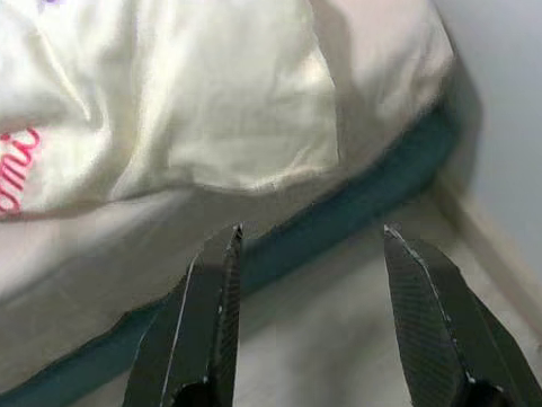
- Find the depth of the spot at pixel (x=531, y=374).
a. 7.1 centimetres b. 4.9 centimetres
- a
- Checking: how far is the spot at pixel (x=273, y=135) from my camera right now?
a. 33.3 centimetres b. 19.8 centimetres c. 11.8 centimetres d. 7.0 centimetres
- a
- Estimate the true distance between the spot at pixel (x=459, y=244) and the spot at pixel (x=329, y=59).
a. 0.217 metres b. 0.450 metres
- b
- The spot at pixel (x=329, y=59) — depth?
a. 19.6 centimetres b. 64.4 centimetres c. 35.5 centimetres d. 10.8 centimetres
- c
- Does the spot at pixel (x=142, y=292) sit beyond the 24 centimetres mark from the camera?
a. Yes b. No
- a
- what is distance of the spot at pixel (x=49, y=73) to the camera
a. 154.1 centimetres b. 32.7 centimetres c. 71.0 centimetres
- b
